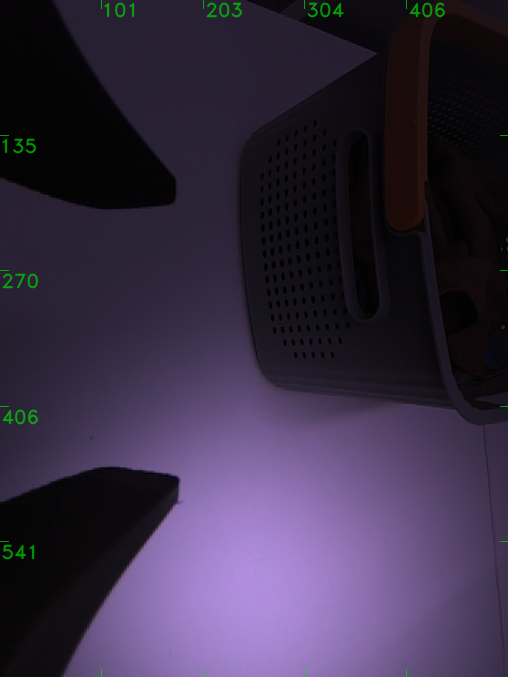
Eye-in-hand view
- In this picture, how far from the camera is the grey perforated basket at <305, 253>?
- 14.9 inches.
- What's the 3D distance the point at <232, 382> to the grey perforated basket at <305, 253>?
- 5.1 inches.
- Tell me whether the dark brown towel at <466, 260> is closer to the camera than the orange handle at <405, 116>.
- Nope.
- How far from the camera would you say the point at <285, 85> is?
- 19.4 inches.
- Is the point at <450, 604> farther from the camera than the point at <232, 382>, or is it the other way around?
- The point at <450, 604>.
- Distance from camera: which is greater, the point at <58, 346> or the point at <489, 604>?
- The point at <489, 604>.
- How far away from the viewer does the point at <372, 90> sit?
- 12.9 inches.
